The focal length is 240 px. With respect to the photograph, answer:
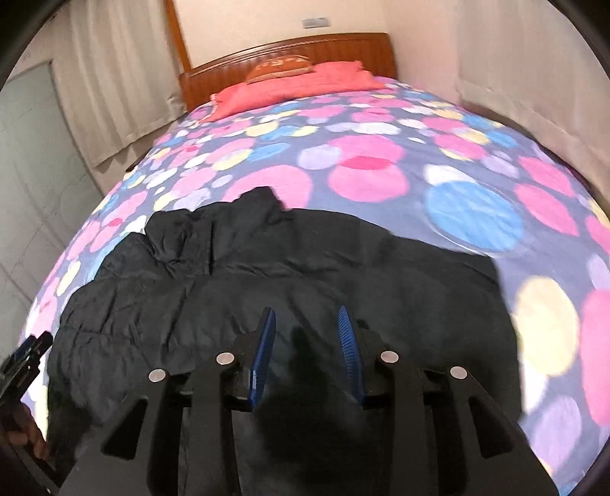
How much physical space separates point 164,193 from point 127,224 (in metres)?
0.113

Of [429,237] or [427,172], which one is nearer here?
[429,237]

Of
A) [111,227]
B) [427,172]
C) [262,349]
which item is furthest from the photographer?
[111,227]

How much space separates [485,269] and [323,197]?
221 millimetres

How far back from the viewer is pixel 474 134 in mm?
410

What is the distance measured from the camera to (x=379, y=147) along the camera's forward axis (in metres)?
0.386

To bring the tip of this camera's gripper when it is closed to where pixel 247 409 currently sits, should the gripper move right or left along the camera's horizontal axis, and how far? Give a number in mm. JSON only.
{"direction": "left", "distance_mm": 20}

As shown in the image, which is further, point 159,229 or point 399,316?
point 159,229

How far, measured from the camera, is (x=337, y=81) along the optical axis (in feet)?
2.936

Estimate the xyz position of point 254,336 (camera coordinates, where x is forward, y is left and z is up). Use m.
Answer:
(0.090, 0.022, -0.033)

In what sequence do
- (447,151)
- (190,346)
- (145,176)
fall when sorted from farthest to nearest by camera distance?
(145,176) > (447,151) > (190,346)

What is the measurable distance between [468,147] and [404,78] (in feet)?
3.831

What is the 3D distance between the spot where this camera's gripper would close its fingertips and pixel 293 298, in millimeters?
48

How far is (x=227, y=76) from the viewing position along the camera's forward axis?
115.2 centimetres

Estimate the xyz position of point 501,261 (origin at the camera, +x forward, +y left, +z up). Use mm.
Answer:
(185, -206, -5)

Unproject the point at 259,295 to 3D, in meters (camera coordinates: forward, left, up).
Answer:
(0.186, 0.039, -0.031)

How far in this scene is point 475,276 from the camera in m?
0.148

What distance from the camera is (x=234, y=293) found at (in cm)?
19.4

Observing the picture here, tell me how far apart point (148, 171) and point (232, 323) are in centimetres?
77.3

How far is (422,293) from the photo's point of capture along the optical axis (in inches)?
5.90

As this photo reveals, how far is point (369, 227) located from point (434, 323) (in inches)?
4.64

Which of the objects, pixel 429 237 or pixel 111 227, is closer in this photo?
pixel 429 237

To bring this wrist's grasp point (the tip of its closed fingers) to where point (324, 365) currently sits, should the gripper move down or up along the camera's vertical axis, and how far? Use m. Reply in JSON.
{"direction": "down", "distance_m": 0.032}

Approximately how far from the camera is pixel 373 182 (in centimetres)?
31.5

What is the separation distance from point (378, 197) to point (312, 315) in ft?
0.644

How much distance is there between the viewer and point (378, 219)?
264 millimetres

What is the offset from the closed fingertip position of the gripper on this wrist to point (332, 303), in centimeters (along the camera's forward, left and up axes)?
(3.8, -1.7, 0.3)
